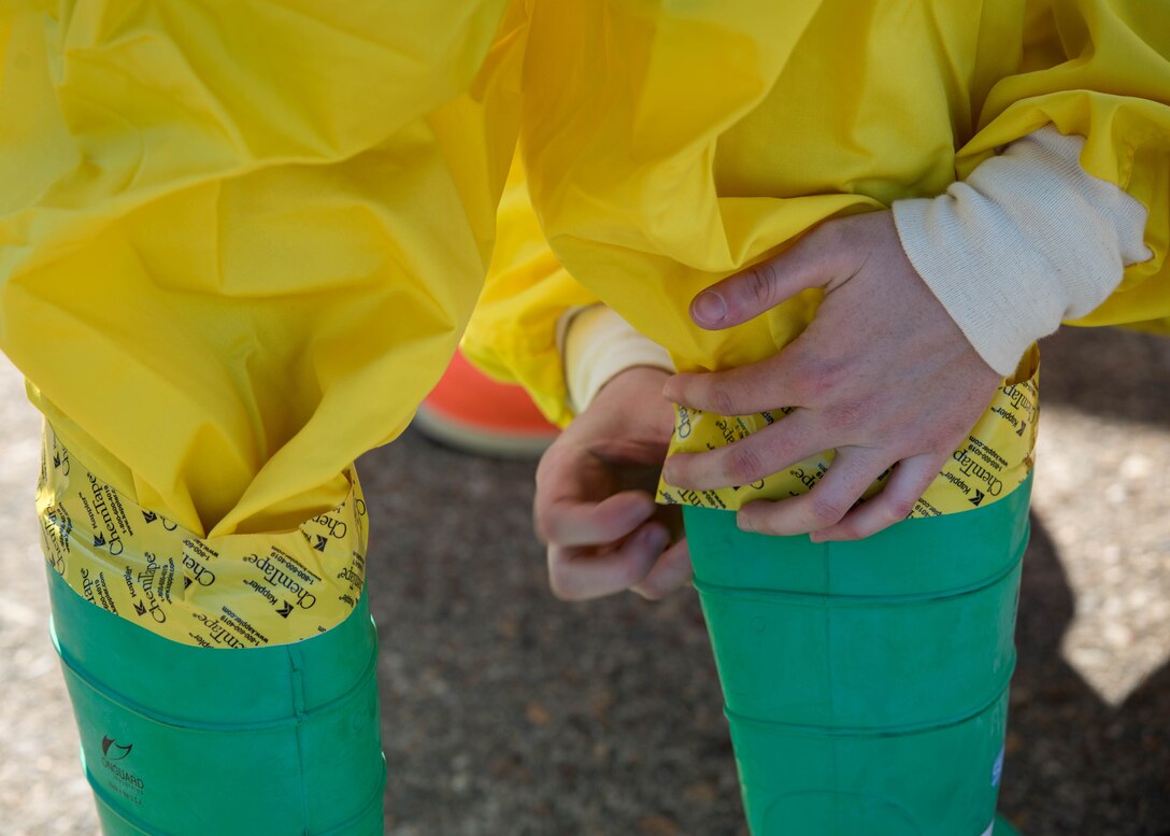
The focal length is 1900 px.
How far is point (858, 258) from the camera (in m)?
0.737
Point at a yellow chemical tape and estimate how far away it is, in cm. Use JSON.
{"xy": [945, 495], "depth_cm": 78.3}
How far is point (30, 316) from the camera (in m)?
0.675
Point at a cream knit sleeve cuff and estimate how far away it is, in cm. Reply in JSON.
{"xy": [1024, 244], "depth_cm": 73.5}
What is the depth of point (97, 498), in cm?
73.6
